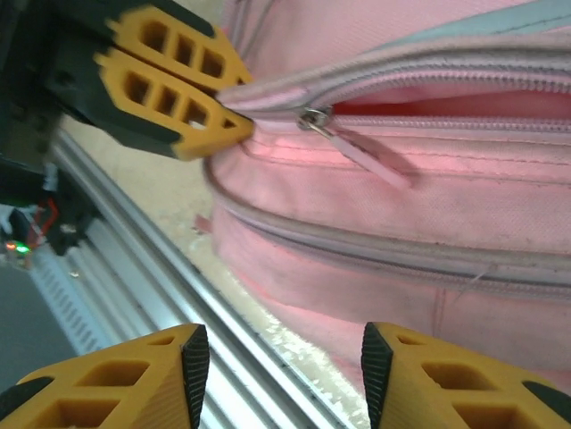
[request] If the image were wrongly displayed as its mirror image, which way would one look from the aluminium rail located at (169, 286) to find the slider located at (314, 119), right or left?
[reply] left
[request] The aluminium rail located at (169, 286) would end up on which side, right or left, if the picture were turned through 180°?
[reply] right
